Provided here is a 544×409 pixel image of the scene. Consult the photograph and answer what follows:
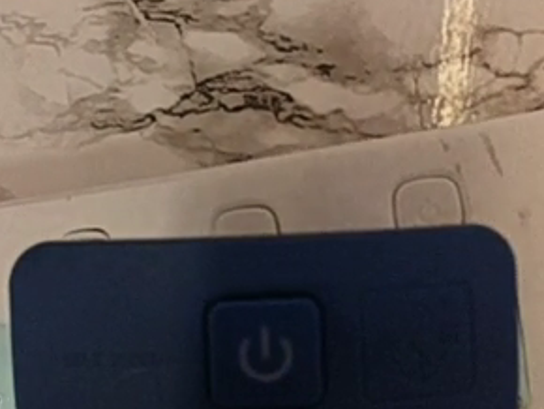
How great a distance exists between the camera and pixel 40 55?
0.198 meters

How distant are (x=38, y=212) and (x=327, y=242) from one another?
11.3 cm

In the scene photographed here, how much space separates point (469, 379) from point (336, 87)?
121 millimetres

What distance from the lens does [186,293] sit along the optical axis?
0.231 feet

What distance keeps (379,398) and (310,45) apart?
12.9cm

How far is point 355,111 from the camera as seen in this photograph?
17.6cm

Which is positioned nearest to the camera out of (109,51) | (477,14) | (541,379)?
(541,379)

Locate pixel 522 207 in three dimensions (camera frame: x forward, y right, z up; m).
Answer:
(0.138, 0.056, -0.001)

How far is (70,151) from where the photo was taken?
193 millimetres

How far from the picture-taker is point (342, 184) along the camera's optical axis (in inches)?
5.73

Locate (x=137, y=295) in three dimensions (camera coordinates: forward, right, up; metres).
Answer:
(0.071, -0.015, -0.010)

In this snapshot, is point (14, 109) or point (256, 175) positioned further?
point (14, 109)

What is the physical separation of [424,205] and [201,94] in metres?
0.077

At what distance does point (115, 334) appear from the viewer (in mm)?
70

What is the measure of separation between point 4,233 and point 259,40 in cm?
9.0

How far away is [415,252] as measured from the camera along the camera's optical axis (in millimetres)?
70

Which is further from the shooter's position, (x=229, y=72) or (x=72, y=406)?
(x=229, y=72)

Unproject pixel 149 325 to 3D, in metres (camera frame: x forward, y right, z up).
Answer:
(0.070, -0.013, -0.013)

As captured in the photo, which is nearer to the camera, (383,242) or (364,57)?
(383,242)

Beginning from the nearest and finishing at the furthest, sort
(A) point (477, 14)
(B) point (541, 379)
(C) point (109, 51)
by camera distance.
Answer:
(B) point (541, 379) → (A) point (477, 14) → (C) point (109, 51)

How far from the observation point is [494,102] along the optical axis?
16.8cm

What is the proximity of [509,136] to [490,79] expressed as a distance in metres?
0.036

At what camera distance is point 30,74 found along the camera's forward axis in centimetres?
19.8
